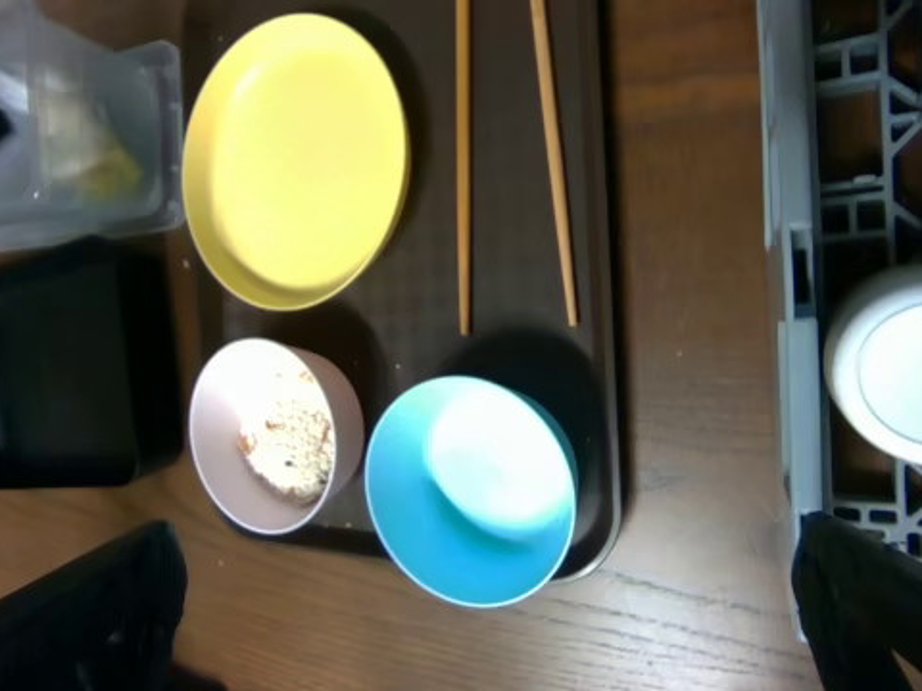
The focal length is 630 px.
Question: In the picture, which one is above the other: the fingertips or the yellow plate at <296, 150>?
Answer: the yellow plate at <296, 150>

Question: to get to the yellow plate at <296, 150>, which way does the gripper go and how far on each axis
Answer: left by 12.0 centimetres, up by 1.7 centimetres and forward by 35.0 centimetres

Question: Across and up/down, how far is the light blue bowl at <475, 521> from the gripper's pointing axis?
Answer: left by 0.2 centimetres and down by 17.6 centimetres

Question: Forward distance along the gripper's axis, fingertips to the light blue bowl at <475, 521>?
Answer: 21.8 centimetres

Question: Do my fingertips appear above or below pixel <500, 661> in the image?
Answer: above

